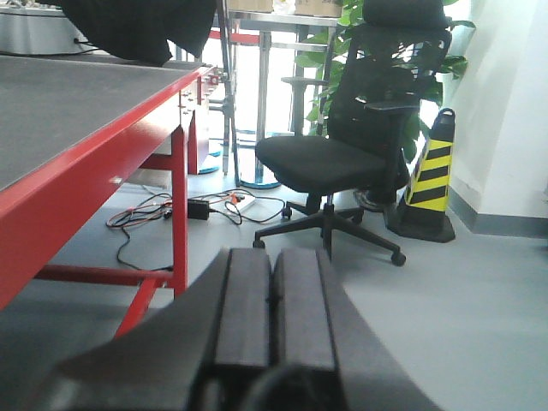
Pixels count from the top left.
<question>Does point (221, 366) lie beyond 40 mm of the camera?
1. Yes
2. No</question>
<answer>1</answer>
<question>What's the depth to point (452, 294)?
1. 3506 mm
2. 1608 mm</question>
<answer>2</answer>
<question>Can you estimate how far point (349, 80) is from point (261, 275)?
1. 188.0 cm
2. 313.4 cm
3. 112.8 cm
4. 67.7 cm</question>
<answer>1</answer>
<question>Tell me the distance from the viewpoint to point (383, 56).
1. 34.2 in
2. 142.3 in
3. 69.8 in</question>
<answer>3</answer>
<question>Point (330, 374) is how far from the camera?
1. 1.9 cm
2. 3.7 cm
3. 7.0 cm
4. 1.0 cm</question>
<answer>3</answer>
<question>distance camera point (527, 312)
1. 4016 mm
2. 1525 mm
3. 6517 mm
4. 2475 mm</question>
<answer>2</answer>
